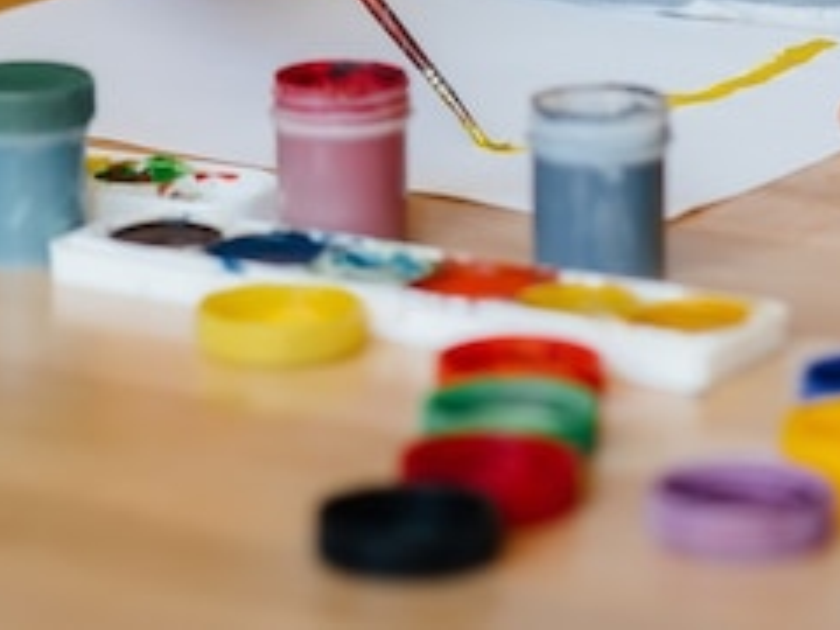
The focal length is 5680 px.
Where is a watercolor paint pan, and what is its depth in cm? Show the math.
Location: (435, 295)
Endpoints: (57, 239), (778, 344)
Size in pixels = √((778 - 57)² + (344 - 239)²) = 729 px
True size ≈ 16.8 cm
Depth = focal length × true size / size in pixels = 5680 × 16.8 / 729 = 130.9 cm
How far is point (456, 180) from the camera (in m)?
1.438
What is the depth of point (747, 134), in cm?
147.8
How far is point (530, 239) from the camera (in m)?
1.388
